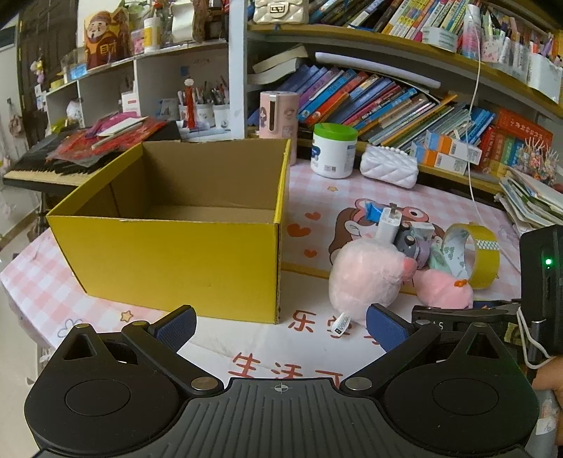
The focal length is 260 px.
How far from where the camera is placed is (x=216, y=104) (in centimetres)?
76.4

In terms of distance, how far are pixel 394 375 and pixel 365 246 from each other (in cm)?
18.0

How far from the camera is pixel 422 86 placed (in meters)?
0.49

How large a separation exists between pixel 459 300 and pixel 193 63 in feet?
3.55

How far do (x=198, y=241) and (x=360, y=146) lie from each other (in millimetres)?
521

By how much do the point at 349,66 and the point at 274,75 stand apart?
18.3cm

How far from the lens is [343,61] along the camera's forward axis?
19.22 inches

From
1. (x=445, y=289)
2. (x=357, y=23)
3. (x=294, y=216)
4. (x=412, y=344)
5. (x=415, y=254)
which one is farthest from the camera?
(x=357, y=23)

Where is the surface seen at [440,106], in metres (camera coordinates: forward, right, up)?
(0.487, 0.378, 0.328)

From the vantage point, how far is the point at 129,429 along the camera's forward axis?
0.04 meters

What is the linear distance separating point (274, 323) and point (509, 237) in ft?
1.69

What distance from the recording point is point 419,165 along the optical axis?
54.3 cm

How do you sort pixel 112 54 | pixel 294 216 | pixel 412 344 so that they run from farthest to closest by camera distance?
pixel 112 54, pixel 294 216, pixel 412 344

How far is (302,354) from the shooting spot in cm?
22.7

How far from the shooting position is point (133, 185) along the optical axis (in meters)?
0.35

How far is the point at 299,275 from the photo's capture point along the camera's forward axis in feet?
1.01

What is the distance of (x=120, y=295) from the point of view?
24.4 centimetres

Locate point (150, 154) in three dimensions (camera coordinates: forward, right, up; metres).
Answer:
(0.358, -0.208, 0.138)

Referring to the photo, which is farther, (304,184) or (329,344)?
(304,184)

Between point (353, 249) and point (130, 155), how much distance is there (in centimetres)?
33.2

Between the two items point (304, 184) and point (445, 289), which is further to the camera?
point (304, 184)

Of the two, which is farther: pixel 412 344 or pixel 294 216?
pixel 294 216

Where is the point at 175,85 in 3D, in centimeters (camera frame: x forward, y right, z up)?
(82.1, -41.5, 60.9)
